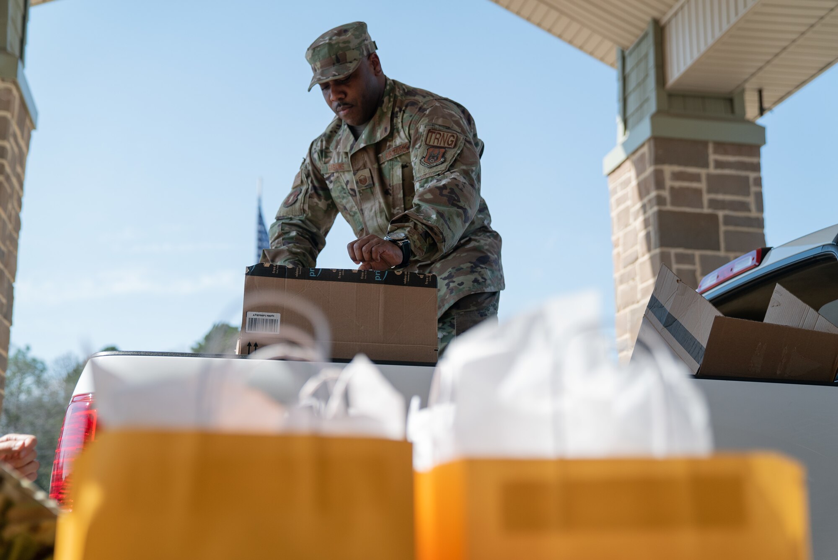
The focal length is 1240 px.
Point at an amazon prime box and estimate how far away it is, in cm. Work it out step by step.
Pixel: (345, 309)
Endpoints: (244, 301), (435, 319)
Size in the image = √((435 - 244)² + (319 - 301)²) = 192 px
Real size ≈ 37.6 cm
Distance = focal length · real size / size in the image = 1240 · 37.6 / 192 = 242.8 cm
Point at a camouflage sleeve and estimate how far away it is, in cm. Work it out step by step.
Pixel: (440, 180)
Endpoints: (429, 260), (449, 103)
Size in the image = √((449 - 429)² + (260 - 103)²) = 158 px
Real size ≈ 39.0 cm
Distance = focal length · real size / size in the image = 1240 · 39.0 / 158 = 306.1 cm
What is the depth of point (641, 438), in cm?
156.0
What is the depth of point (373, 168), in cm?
335.7
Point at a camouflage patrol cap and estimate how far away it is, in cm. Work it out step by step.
Pixel: (338, 52)
Endpoints: (308, 84), (366, 30)
Size in the image = √((366 - 308)² + (84 - 30)²) = 79 px
Real size ≈ 20.6 cm
Distance = focal length · real size / size in the image = 1240 · 20.6 / 79 = 323.3 cm
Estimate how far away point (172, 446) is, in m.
1.51
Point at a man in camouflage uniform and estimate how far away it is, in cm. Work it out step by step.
Pixel: (393, 182)
Endpoints: (312, 44), (473, 323)
Size in the image = √((473 - 312)² + (323 - 44)²) = 322 px
Real size ≈ 84.6 cm
Distance = focal length · real size / size in the image = 1240 · 84.6 / 322 = 325.8 cm
